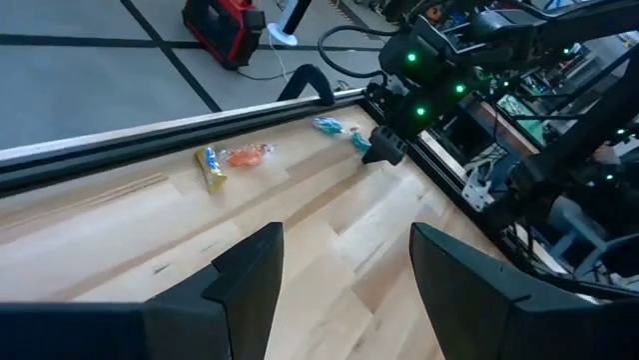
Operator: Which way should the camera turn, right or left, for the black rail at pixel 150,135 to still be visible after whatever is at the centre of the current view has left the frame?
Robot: left
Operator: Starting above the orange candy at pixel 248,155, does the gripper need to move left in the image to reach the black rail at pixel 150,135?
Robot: yes
